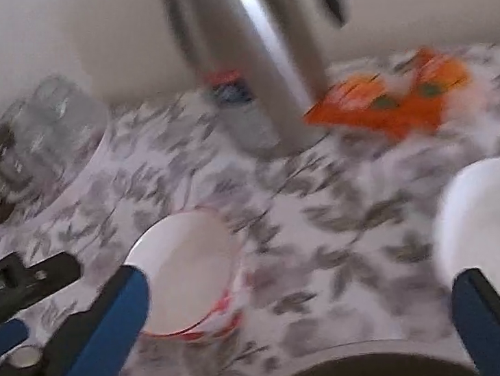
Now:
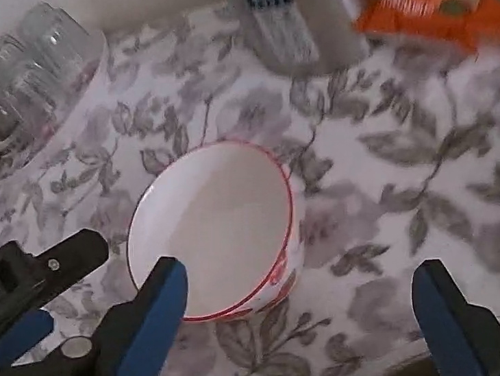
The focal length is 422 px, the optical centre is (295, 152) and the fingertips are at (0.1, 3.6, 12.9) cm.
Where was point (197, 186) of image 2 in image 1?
[175, 243]
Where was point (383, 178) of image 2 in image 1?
[317, 241]
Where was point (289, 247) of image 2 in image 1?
[234, 286]
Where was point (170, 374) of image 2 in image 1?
out of view
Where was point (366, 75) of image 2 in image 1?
[315, 158]
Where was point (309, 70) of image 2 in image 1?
[271, 152]
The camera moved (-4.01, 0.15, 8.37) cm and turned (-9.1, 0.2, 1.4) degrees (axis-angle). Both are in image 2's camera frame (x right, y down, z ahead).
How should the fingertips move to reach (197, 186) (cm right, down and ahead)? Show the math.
Match in image 1: (175, 243)
Lens distortion: too large to triangulate
Depth ≈ 28.8 cm
Right of the camera = (x − centre x) × depth / focal length = (197 − 295) × 28.8 / 422 = -6.7 cm
Down from the camera = (y − centre y) × depth / focal length = (186 − 152) × 28.8 / 422 = 2.3 cm
Offset = (right, down, depth) − fingertips = (-6.7, 2.3, 28.8) − (0.1, 3.6, 12.9) = (-6.8, -1.3, 15.9) cm
Between the fingers? no
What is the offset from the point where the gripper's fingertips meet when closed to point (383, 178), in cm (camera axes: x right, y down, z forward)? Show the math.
Match in image 1: (317, 241)
Lens distortion: small
Without the rotation = (317, 241) rotated by (9.1, -0.2, -1.4) degrees = (316, 172)
Parallax in x = 316 − 383 = -67 px
Pixels from centre = 316 − 295 = 21 px
Depth = (focal length × move right − pixels from centre × move ahead) / parallax = (422 × (-4.01) − 21 × 8.37) / (-67) = (-1692.22 − 175.77) / (-67) = -1867.99 / (-67) = 27.9 cm
Right of the camera = (x − centre x) × depth / focal length = (383 − 295) × 27.9 / 422 = 5.8 cm
Down from the camera = (y − centre y) × depth / focal length = (178 − 152) × 27.9 / 422 = 1.7 cm
Offset = (right, down, depth) − fingertips = (5.8, 1.7, 27.9) − (0.1, 3.6, 12.9) = (5.7, -1.9, 15.0) cm
Between the fingers? no
